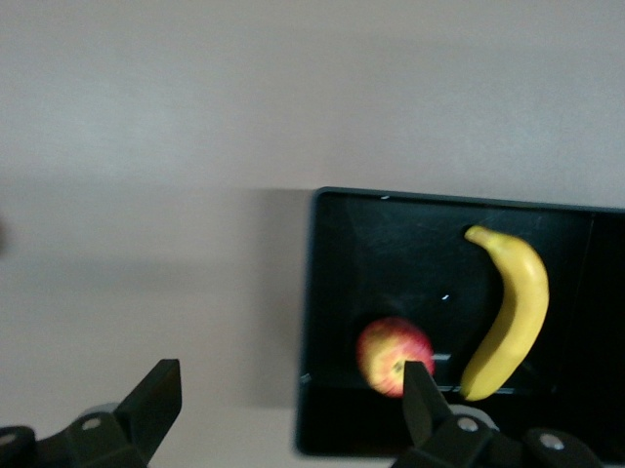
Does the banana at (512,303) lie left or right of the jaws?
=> right
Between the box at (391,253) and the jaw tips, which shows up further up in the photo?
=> the box at (391,253)
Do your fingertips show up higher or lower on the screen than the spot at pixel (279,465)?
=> higher
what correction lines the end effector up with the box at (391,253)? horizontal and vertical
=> right by 0.089 metres / up by 0.026 metres
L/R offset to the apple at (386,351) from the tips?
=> right by 0.076 metres
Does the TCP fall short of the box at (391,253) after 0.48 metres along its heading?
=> no
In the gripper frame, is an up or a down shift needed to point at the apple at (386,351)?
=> down
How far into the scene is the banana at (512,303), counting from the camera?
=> about 0.385 metres
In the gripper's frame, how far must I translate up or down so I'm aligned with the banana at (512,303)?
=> down by 0.024 metres
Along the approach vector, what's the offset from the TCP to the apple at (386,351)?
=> about 0.186 metres
